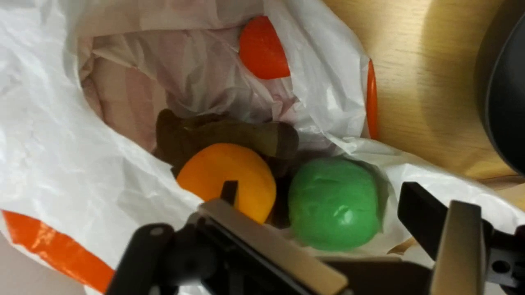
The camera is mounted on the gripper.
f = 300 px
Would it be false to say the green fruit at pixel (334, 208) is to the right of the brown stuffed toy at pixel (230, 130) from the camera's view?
no
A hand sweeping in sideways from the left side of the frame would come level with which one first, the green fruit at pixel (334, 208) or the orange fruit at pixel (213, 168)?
the orange fruit
